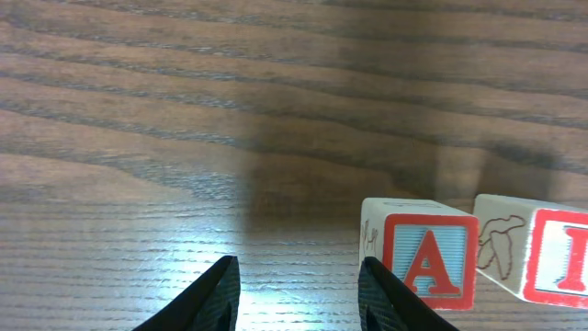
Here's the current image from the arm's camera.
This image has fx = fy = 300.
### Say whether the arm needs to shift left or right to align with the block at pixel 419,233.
Hmm, right.

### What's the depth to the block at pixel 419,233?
The depth is 89 mm.

